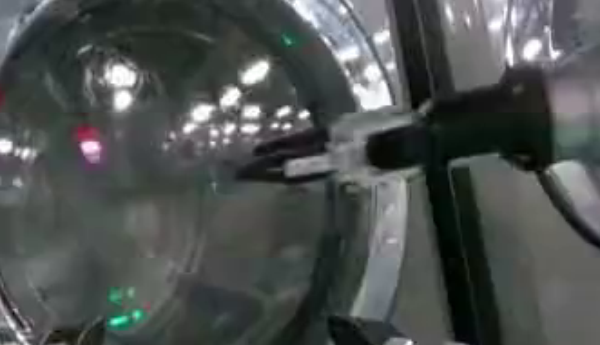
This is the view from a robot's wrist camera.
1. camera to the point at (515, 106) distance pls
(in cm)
40.9
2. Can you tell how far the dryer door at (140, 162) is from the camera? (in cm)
62.9
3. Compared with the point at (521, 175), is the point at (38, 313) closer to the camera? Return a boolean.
true
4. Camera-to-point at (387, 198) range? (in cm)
73.1
